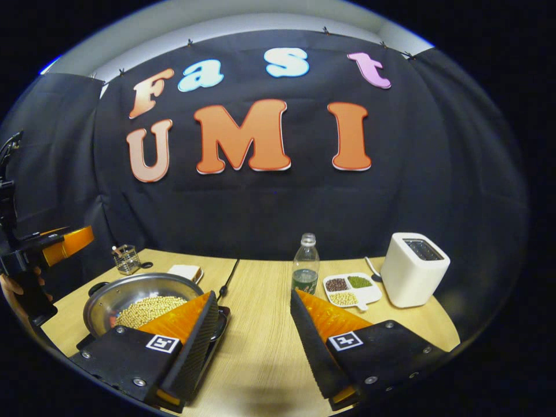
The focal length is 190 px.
- How far does the camera sit from the spot at pixel x=335, y=108? Tell me briefly.
- Roughly 57.1 centimeters.
- How far does the camera sit from the pot at x=143, y=295? Tell me briefly.
- Roughly 30.4 centimeters.
- How far does the camera sit from the counter at x=262, y=324? Tell me briefly.
- Roughly 34.5 centimeters.
- How far does the camera sit from the spot at pixel x=330, y=180? Tell me briefly.
- Roughly 64.7 centimeters.
- How far does the camera sit from the spot at pixel x=368, y=110? Tell me briefly.
- Roughly 56.7 centimeters.
- How far does the camera sit from the spot at pixel x=355, y=133? Tell me briefly.
- Roughly 59.5 centimeters.
